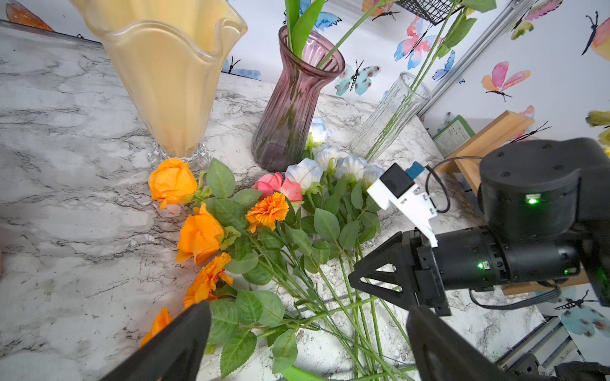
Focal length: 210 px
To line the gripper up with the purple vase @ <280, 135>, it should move 5 centimetres left and 1 centimetre up.
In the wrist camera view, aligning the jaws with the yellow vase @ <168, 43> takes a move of 12 centimetres left and 11 centimetres up.
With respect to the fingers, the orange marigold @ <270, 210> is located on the left.
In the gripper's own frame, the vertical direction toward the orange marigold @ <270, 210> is down.
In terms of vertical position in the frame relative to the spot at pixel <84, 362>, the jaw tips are further up.
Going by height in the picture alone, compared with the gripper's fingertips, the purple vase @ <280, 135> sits higher.
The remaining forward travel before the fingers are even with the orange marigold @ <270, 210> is 20 centimetres.
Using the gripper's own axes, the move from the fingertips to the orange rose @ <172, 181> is 19 centimetres left, 3 centimetres down and 21 centimetres forward.
